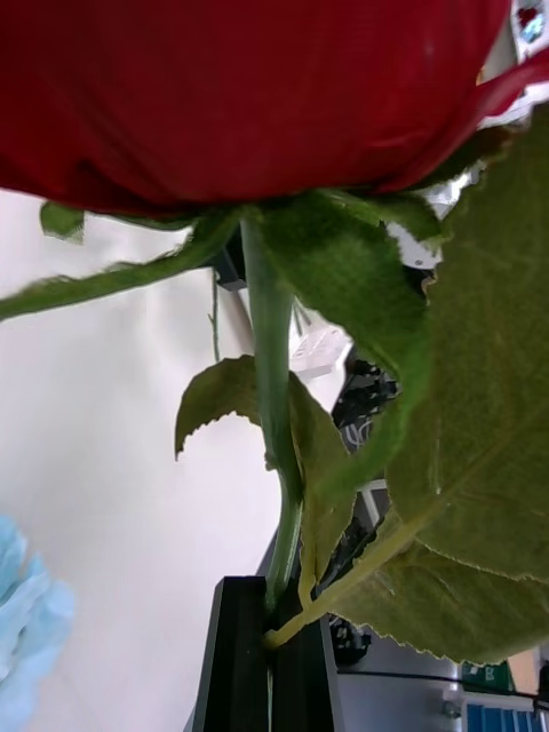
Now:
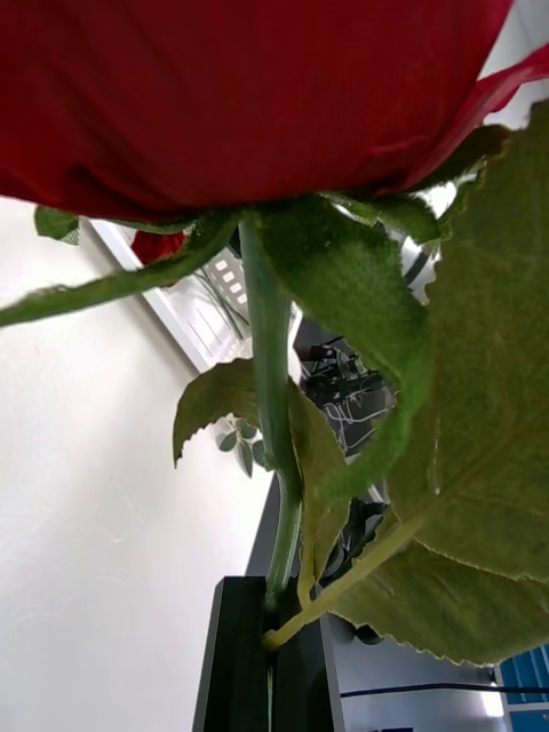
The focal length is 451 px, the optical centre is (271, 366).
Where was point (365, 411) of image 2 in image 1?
hidden
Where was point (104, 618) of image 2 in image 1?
[155, 540]
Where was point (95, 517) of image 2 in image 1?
[162, 452]
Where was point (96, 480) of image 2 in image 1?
[167, 421]
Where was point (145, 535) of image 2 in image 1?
[197, 482]
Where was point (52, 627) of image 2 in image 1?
[116, 532]
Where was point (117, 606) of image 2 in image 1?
[166, 534]
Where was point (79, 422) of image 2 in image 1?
[162, 366]
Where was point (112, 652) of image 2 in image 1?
[156, 572]
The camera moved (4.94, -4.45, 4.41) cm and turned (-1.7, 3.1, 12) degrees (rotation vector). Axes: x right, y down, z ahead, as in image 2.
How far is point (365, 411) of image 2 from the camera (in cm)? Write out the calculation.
In image 1: hidden, so can't triangulate
Depth ≈ 359.3 cm
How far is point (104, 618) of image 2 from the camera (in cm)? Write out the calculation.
In image 1: (155, 540)
Lens distortion: small
Corrected for the turn = (155, 540) rotated by (1.7, -3.1, -12) degrees = (168, 550)
Shift in y = 550 − 618 = -68 px
Pixels from centre = 550 − 366 = 184 px
Depth = (focal length × move down − pixels from centre × move ahead) ÷ shift = (451 × (-4.45) − 184 × 4.41) ÷ (-68) = (-2006.95 − 811.44) ÷ (-68) = -2818.39 ÷ (-68) = 41.4 cm
